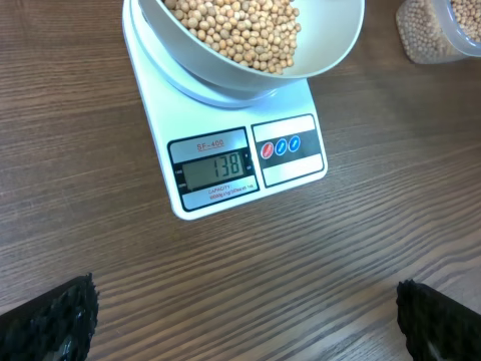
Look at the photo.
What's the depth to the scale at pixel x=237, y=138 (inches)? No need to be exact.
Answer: Approximately 11 inches
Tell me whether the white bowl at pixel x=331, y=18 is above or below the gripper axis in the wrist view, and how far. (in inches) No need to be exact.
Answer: 3 inches up
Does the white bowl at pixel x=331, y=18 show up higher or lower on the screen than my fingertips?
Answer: Higher
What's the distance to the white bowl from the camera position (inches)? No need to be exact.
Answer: Approximately 10 inches
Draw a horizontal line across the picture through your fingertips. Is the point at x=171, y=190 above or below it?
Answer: Above
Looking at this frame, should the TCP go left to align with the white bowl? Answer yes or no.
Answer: No
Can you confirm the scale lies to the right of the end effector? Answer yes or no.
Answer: No
